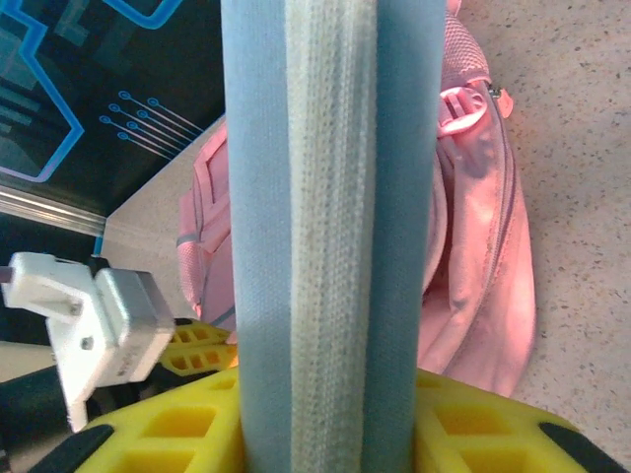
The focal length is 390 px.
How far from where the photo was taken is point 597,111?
258 millimetres

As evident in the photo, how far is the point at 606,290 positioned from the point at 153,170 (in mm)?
777

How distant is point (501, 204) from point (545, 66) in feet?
0.49

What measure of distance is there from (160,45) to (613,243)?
58.5 cm

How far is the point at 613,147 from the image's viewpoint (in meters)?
0.25

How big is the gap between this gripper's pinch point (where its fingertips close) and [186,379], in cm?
15.8

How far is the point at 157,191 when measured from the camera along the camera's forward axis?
2.438ft

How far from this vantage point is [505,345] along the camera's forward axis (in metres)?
0.24

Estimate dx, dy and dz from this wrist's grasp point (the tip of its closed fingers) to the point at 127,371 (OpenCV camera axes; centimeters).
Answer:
(-9.2, 2.9, 9.1)

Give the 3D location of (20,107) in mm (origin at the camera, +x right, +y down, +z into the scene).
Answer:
(-486, -217, 625)

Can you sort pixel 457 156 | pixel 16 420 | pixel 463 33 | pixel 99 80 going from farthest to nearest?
pixel 99 80 > pixel 463 33 > pixel 457 156 > pixel 16 420

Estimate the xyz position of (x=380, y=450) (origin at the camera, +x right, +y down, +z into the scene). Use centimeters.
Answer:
(1.0, 3.3, 6.0)

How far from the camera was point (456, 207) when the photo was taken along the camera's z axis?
0.23m

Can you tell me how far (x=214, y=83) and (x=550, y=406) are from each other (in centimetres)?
60.0

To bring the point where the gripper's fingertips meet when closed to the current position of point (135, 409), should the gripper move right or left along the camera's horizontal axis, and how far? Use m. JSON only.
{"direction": "left", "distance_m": 0.034}

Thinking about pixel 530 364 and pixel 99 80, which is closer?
pixel 530 364

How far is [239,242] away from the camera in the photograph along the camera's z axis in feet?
0.20

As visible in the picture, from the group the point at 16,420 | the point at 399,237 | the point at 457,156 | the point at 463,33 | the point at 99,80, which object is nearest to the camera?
the point at 399,237

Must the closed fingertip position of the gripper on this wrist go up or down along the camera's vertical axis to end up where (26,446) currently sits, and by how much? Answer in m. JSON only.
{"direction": "down", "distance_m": 0.065}

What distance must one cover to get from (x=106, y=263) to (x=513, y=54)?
33.4 centimetres

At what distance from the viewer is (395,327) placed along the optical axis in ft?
0.19

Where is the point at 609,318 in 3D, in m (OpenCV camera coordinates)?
(0.171, 0.046, 0.223)

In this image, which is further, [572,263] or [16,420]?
[572,263]

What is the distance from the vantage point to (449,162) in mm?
240

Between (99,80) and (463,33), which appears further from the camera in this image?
(99,80)

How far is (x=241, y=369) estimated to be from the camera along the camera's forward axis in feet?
0.20

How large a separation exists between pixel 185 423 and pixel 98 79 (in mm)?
668
